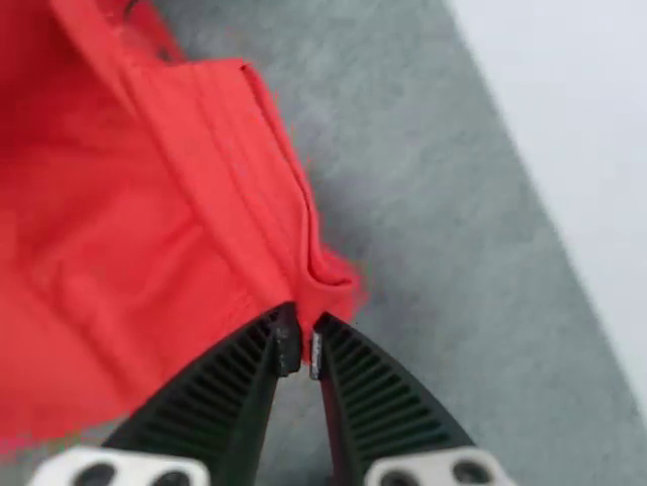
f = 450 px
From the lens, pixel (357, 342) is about 4.6 inches away.
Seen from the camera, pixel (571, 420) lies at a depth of 17.4 inches.
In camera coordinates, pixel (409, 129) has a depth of 14.5 inches.
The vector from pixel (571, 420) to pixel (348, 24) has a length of 16.2 inches.
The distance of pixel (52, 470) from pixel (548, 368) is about 17.5 inches.
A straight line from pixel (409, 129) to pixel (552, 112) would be 5.1 inches long.
